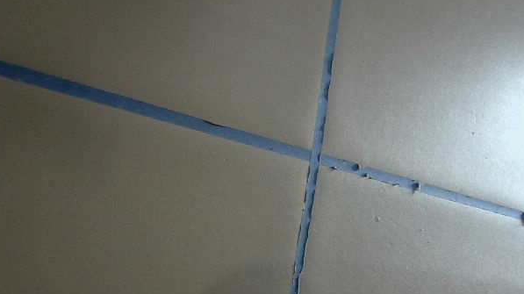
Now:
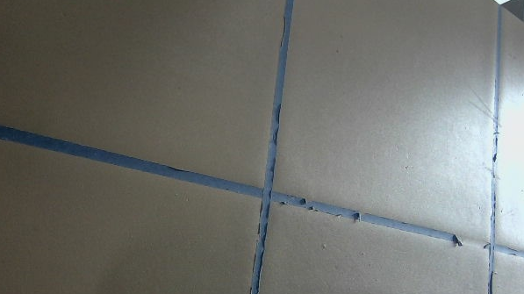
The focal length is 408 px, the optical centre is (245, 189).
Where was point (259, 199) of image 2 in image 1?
[306, 162]
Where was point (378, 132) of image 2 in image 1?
[443, 91]
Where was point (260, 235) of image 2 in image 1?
[306, 204]
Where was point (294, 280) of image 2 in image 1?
[343, 256]
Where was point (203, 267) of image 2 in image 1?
[241, 237]
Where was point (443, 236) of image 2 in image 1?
[511, 213]
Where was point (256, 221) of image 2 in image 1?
[302, 188]
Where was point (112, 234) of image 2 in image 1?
[140, 196]
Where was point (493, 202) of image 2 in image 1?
out of view
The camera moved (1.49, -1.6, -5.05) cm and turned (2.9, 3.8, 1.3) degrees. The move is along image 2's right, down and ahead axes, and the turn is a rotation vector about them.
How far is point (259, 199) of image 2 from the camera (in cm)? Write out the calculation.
In image 1: (306, 162)
Lens distortion: small
With the camera's turn undone = (306, 162) rotated by (-2.9, -3.8, -1.3) degrees = (278, 182)
Disparity in x = 278 - 259 = 19 px
Pixels from centre = 278 - 245 = 33 px
Depth = (focal length · move right - pixels from centre · move ahead) / disparity = (408 · 1.49 - 33 · (-5.05)) / 19 = (607.92 - (-166.65)) / 19 = 774.57 / 19 = 40.8 cm
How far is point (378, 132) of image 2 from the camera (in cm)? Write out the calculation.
In image 1: (443, 91)
Lens distortion: small
With the camera's turn undone = (443, 91) rotated by (-2.9, -3.8, -1.3) degrees = (407, 111)
Disparity in x = 407 - 378 = 29 px
Pixels from centre = 407 - 245 = 162 px
Depth = (focal length · move right - pixels from centre · move ahead) / disparity = (408 · 1.49 - 162 · (-5.05)) / 29 = (607.92 - (-818.1)) / 29 = 1426.02 / 29 = 49.2 cm
